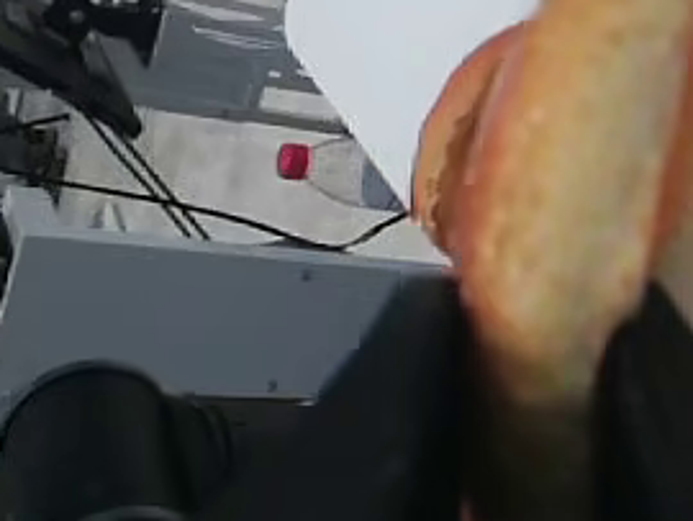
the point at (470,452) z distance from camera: 0.12 m
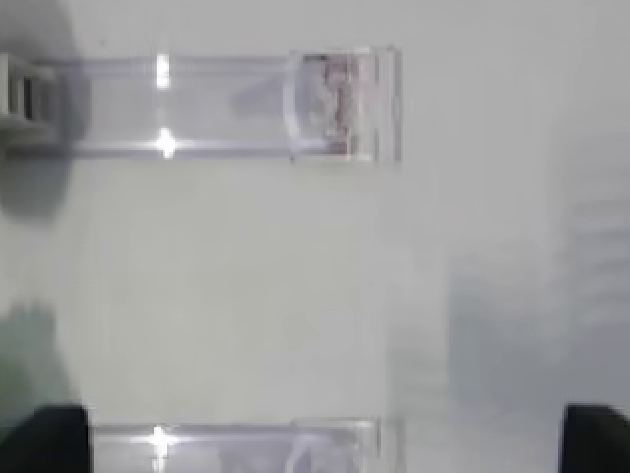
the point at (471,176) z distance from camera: 0.33 m
